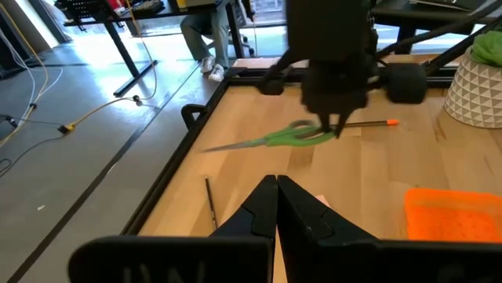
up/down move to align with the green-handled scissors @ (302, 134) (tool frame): 5.5 cm down
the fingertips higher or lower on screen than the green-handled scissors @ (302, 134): lower
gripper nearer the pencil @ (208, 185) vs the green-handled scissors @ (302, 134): green-handled scissors
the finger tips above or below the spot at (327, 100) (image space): below
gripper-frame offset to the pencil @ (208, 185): 10.4 cm left; 20.2 cm down; 36.3 cm forward
